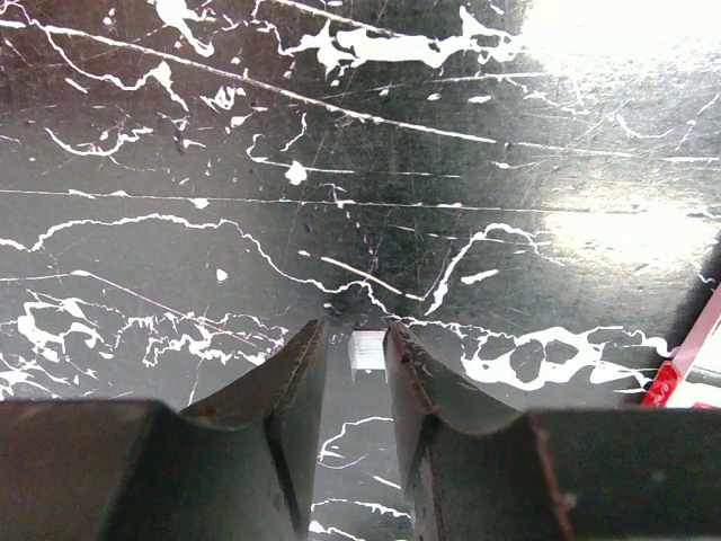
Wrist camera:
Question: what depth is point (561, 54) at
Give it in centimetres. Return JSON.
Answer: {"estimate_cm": 10.8}

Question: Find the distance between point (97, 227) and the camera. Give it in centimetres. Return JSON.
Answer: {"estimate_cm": 16.0}

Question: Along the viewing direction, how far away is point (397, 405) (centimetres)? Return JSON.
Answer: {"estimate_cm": 12.3}

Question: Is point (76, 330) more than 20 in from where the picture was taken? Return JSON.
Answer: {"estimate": false}

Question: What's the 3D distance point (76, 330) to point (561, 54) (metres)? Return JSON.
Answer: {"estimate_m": 0.204}

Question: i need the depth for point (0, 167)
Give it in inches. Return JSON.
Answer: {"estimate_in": 6.2}

